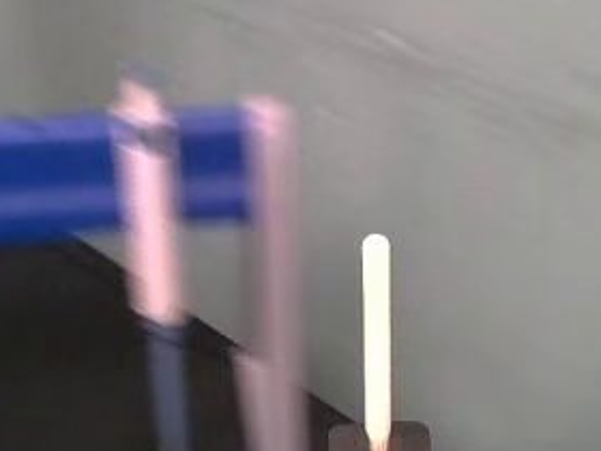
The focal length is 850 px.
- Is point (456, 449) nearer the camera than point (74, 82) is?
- yep
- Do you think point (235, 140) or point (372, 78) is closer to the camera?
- point (235, 140)
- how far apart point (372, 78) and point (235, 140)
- 16.0 in
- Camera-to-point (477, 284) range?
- 35.2 in
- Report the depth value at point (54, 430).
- 25.9 in
